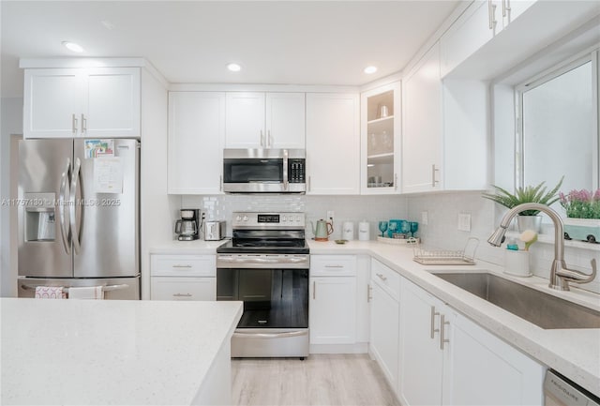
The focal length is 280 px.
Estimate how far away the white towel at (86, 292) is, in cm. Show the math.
Edge pixels: (67, 292), (104, 292)
Actual span: about 26.3 cm
Span in the image = 104 - 67 = 37 px
Depth = focal length * actual span / span in the image = 280 * 26.3 / 37 = 199.0 cm
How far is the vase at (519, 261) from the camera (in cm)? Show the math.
Edge pixels: (518, 249), (518, 276)
Actual span: about 13.4 cm
Span in the image = 276 - 249 = 27 px
Depth = focal length * actual span / span in the image = 280 * 13.4 / 27 = 139.0 cm
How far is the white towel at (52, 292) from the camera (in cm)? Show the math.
Edge pixels: (34, 292), (66, 293)
Actual span: about 23.1 cm
Span in the image = sqrt((66 - 34)^2 + (293 - 292)^2) = 32 px
Depth = focal length * actual span / span in the image = 280 * 23.1 / 32 = 202.1 cm
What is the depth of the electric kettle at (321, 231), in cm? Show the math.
Edge pixels: (322, 218), (322, 241)
Actual span: about 22.2 cm
Span in the image = 241 - 218 = 23 px
Depth = focal length * actual span / span in the image = 280 * 22.2 / 23 = 270.3 cm
